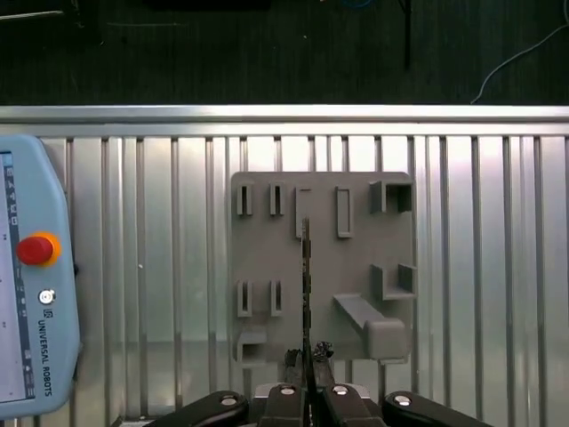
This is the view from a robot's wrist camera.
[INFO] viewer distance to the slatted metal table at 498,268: 0.423 m.
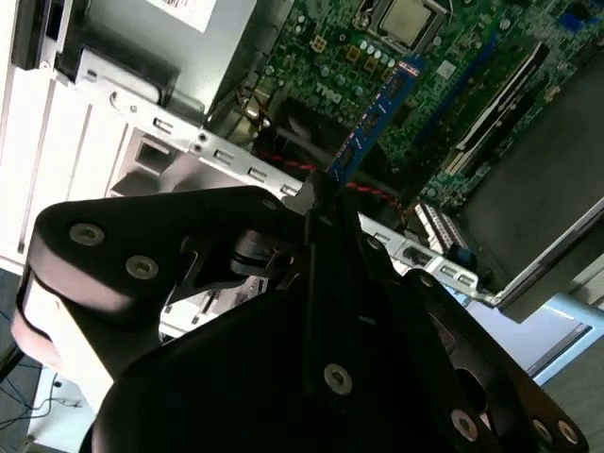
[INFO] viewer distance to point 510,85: 0.271 m.
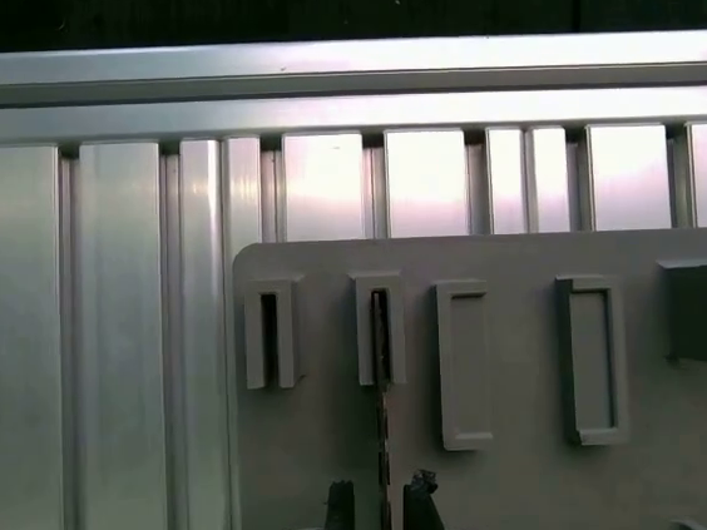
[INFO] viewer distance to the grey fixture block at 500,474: 0.172 m.
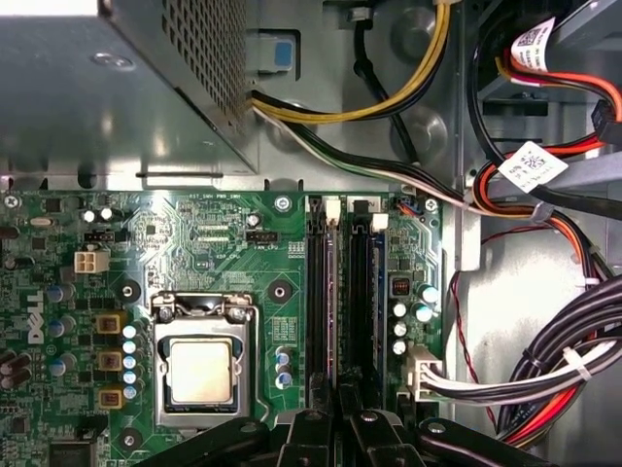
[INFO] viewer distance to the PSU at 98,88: 0.072 m.
